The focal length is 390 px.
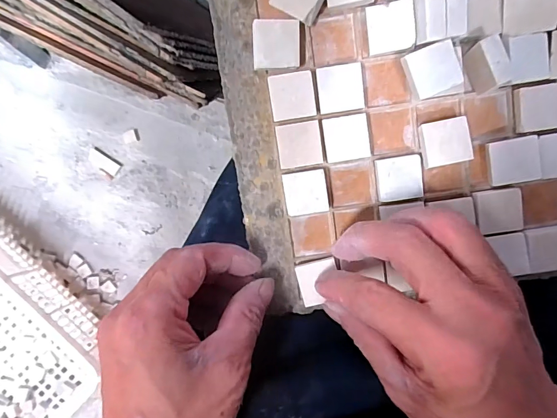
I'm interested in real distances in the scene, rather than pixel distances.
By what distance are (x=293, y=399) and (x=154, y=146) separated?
0.73m

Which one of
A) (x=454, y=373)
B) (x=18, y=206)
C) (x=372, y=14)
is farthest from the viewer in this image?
(x=18, y=206)

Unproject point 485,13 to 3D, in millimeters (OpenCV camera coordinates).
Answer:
(113, -107, 214)

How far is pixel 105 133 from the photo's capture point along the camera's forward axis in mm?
873

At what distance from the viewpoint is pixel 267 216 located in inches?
9.56

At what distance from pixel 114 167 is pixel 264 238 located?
71.9 cm

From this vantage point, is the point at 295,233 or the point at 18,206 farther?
the point at 18,206

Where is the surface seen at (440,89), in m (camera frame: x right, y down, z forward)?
(0.088, -0.065, 0.214)

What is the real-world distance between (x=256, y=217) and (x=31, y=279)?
728 millimetres

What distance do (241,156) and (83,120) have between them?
2.541 ft

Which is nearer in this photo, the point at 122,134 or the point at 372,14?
the point at 372,14

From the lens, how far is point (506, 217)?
0.763ft

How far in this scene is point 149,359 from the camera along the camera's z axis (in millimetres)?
169

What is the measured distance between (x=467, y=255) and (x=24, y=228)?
912 millimetres

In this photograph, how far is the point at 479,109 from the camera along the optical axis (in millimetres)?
235

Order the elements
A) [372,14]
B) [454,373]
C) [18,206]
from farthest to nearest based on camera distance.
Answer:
[18,206] → [372,14] → [454,373]

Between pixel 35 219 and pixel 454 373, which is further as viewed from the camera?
pixel 35 219

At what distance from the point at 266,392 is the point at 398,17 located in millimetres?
225

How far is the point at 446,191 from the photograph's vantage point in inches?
9.53

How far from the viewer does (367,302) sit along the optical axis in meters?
0.19

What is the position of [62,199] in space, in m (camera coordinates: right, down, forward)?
(-0.468, -0.021, 0.852)

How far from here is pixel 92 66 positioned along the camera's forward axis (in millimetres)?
574

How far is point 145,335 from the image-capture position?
17.0 centimetres
